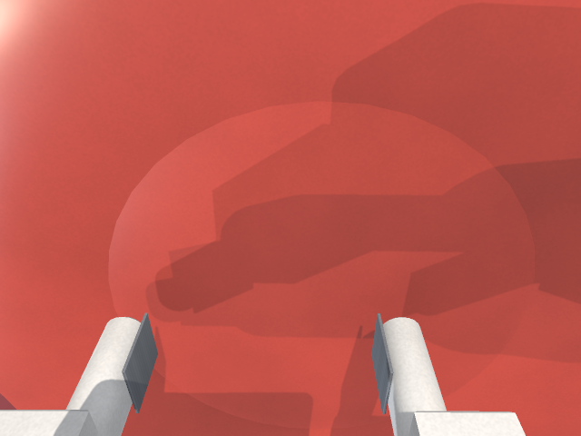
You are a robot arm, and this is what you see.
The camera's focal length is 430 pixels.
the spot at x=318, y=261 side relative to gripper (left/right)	right
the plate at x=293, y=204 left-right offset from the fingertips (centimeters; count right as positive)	0.9
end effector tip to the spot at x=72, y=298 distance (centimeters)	6.4
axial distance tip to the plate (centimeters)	1.3
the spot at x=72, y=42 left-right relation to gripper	left
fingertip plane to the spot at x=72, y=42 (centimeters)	0.7
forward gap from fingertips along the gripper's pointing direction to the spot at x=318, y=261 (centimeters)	1.2
